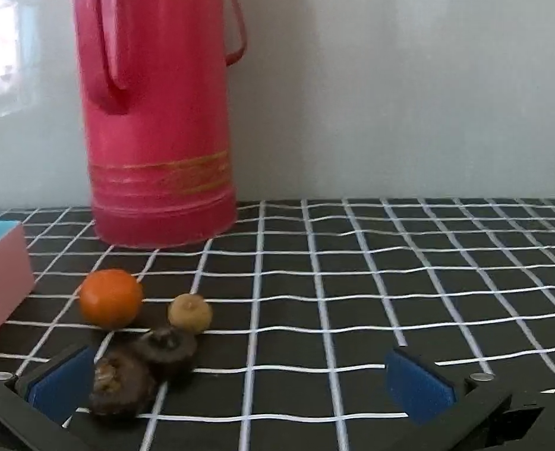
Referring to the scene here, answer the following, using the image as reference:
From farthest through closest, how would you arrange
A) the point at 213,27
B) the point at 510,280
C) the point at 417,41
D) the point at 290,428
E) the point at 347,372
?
the point at 417,41
the point at 213,27
the point at 510,280
the point at 347,372
the point at 290,428

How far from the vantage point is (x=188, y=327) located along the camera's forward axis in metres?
0.263

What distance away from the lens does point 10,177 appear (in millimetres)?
524

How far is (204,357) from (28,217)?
14.02 inches

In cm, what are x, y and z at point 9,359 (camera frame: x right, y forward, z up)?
(-17.0, 23.8, -8.5)

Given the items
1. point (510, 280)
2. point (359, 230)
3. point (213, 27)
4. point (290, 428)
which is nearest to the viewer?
point (290, 428)

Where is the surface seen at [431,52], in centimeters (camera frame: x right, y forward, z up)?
(18.8, 48.7, 20.8)

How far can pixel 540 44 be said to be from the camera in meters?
0.480

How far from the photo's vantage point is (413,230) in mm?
433

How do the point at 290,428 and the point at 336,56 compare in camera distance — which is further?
the point at 336,56

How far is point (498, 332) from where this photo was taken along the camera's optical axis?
268 mm

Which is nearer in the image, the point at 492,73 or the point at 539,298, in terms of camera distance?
the point at 539,298

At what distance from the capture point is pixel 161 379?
22.1 cm

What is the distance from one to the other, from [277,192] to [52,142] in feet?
0.965

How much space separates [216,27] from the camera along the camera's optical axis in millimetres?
378

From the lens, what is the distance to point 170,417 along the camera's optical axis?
20.4cm

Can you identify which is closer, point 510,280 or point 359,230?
point 510,280

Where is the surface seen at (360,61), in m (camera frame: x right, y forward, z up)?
(0.100, 0.490, 0.191)

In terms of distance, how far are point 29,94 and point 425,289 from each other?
1.667 ft

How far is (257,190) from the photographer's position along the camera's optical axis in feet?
1.752

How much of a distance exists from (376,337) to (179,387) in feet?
0.412

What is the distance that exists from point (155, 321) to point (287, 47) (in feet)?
1.133

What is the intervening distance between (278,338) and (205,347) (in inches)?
1.80
